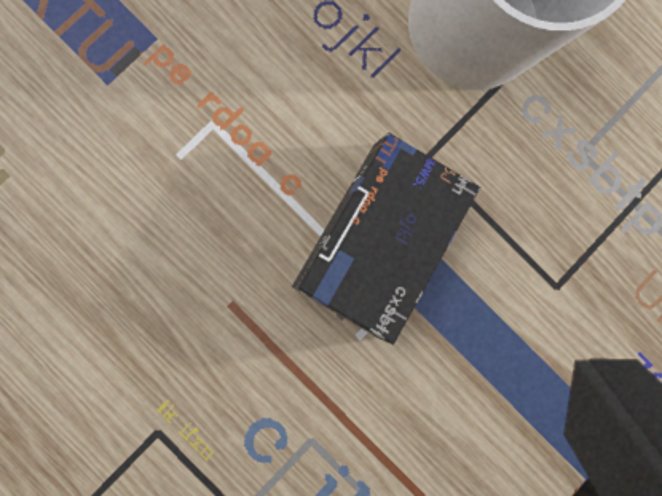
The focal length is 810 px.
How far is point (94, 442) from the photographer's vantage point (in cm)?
38.8

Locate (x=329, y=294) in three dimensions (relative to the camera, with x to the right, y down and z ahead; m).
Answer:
(-0.001, 0.021, 0.366)

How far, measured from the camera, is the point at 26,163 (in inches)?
15.22

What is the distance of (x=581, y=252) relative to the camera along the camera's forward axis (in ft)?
1.386

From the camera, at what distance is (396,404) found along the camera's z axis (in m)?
0.408

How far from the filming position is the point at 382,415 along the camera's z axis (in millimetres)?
407

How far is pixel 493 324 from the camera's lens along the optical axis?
41.5cm

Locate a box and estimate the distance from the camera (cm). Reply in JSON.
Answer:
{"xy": [386, 238], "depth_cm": 37.1}

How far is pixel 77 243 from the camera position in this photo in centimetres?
38.9

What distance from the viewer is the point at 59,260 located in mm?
388
